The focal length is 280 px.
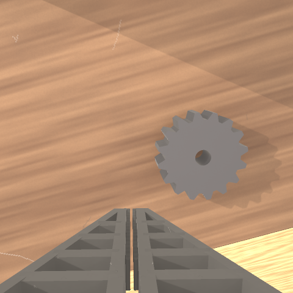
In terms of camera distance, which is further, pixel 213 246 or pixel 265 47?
pixel 213 246

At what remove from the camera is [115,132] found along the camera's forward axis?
16.2cm

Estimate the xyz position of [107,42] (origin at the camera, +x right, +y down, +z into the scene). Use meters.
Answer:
(-0.021, -0.057, 0.150)

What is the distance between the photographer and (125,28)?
0.149 meters

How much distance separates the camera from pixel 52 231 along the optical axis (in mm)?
172

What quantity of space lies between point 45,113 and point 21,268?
10.3 centimetres

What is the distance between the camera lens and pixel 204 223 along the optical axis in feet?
0.591

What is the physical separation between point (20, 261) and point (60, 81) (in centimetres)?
11.7

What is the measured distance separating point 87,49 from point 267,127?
0.114 meters

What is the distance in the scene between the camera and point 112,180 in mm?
168

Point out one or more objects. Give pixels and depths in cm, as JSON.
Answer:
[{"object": "gear", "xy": [209, 162], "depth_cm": 15.4}]

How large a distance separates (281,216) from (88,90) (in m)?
0.145

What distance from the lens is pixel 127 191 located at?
171 millimetres

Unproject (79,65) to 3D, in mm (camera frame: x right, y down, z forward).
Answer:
(-37, -45, 151)

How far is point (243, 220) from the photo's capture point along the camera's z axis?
0.182m

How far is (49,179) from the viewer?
0.164 m

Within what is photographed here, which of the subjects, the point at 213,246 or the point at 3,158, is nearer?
the point at 3,158
